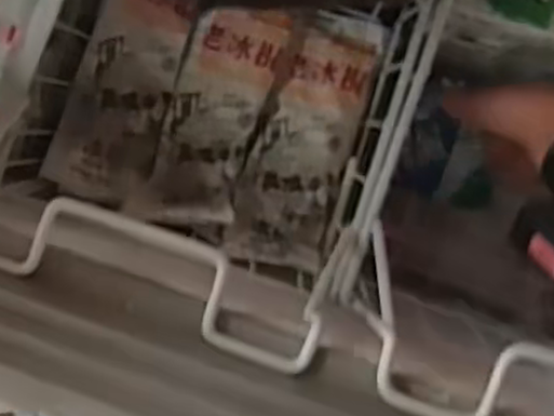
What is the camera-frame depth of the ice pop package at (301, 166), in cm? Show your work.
Opposite edges: (333, 33), (267, 263)
True span across the line of sight ≈ 15.6 cm
Span in pixels = √((333 − 267)² + (263 − 33)²) = 239 px
Focal length ≈ 810 px
Depth = focal length × true span / span in pixels = 810 × 15.6 / 239 = 52.9 cm
